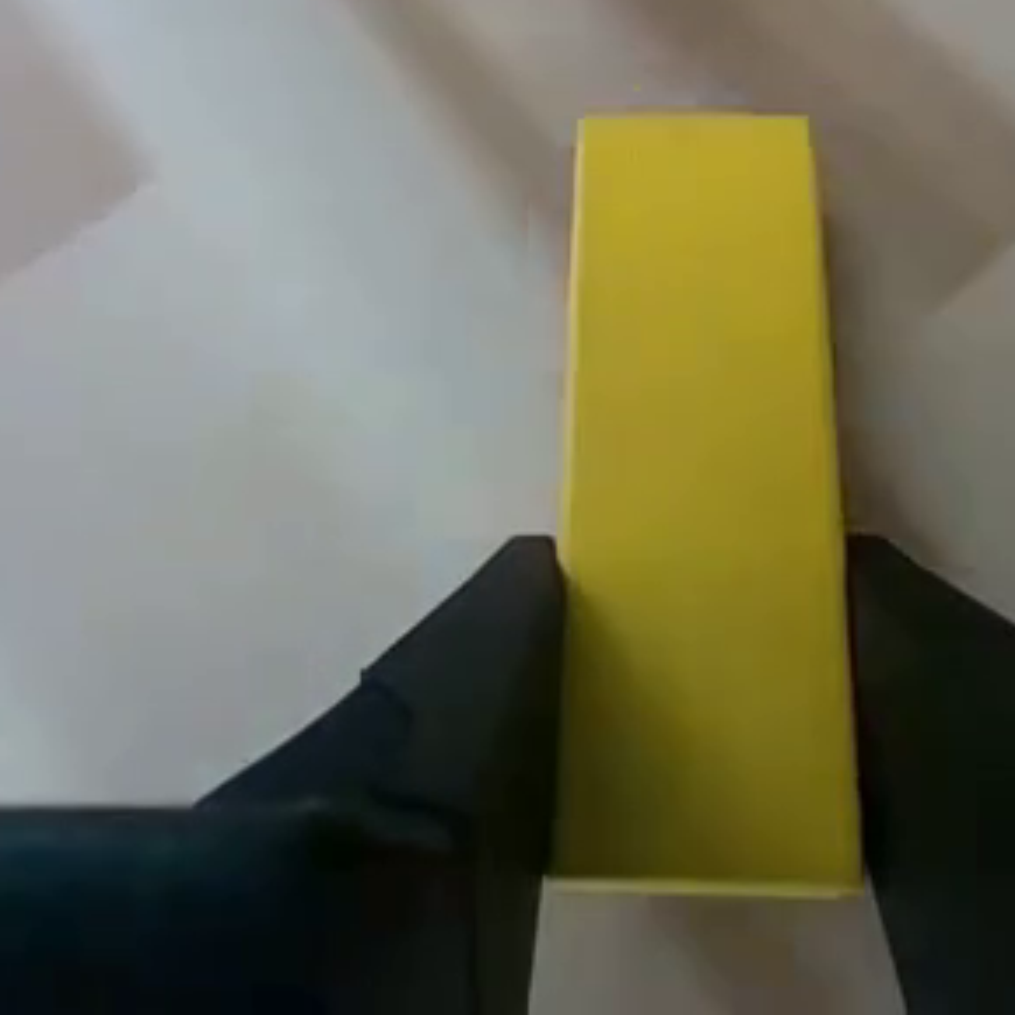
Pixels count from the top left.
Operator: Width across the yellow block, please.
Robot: About 2.5 cm across.
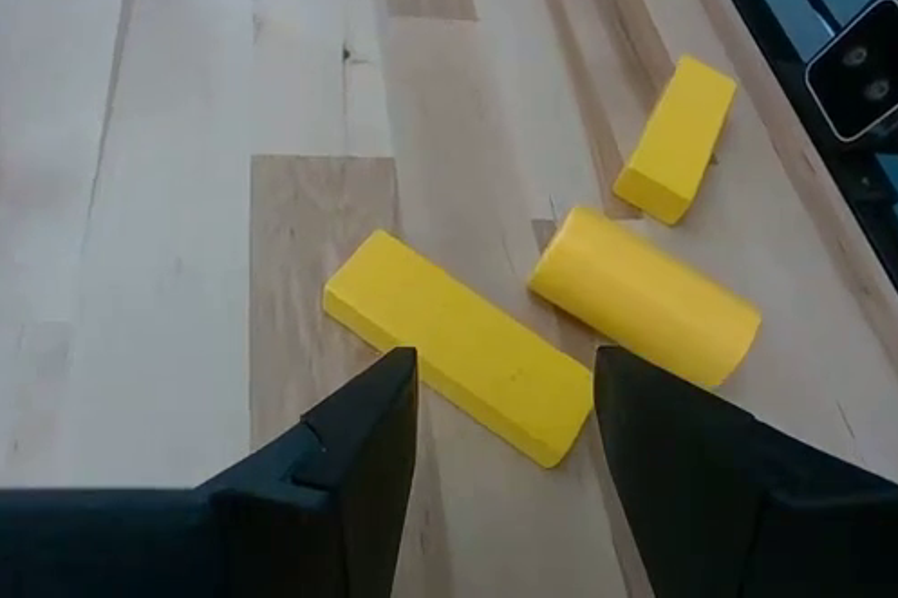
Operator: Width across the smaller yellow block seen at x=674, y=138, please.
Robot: About 2.6 cm across.
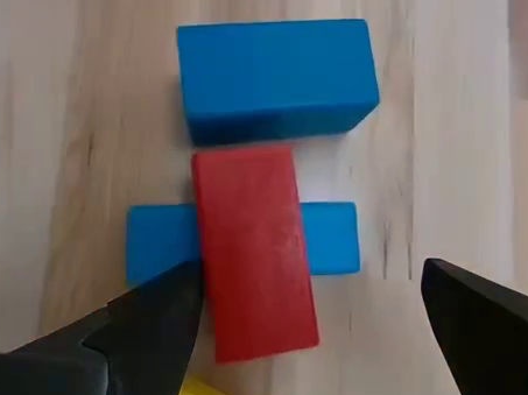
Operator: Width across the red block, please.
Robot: About 2.9 cm across.
